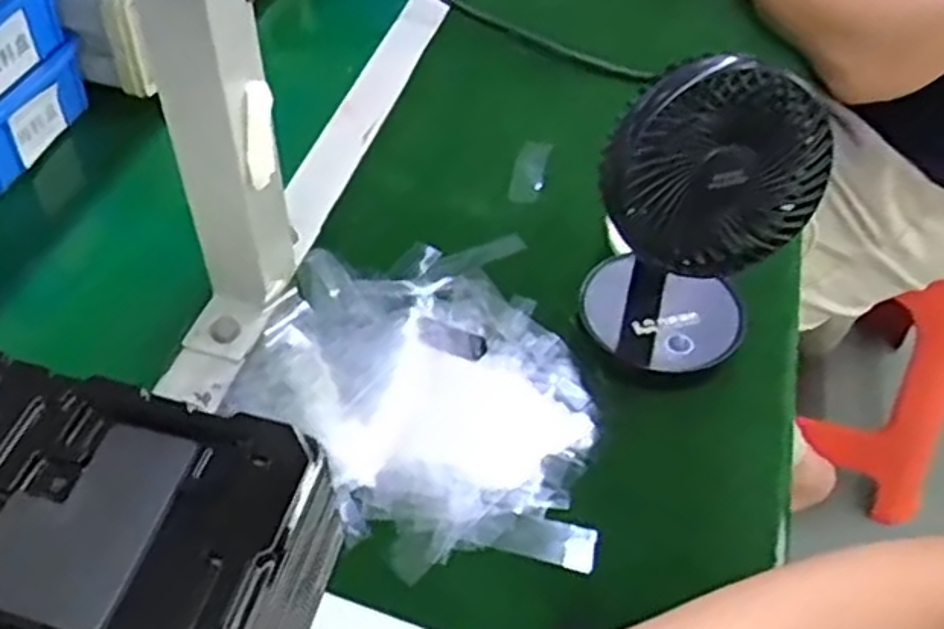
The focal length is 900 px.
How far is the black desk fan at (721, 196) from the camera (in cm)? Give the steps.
Edges: (783, 68), (614, 359)
Real size ≈ 17.6 cm
Size in the image = √((783 − 614)² + (359 − 68)²) = 337 px
Distance = focal length × real size / size in the image = 900 × 17.6 / 337 = 47.0 cm
